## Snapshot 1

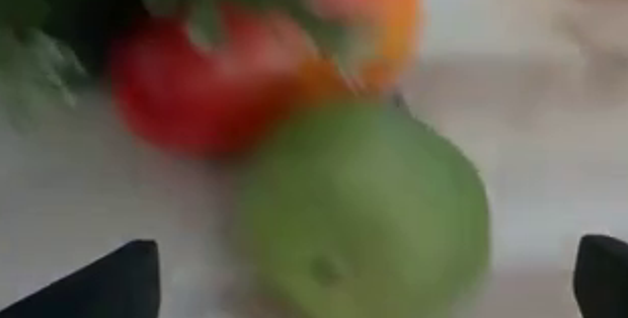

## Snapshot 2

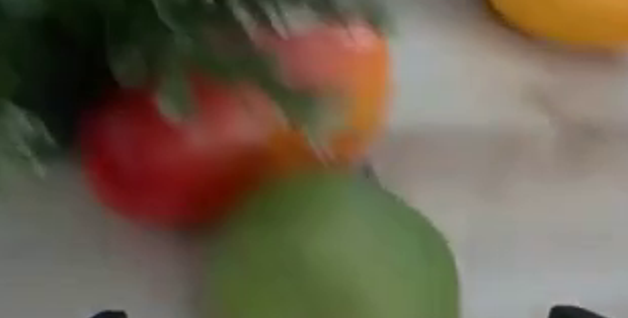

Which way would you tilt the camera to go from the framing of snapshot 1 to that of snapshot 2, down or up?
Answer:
Up
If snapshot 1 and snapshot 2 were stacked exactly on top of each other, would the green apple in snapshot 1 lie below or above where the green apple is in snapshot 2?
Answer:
Above
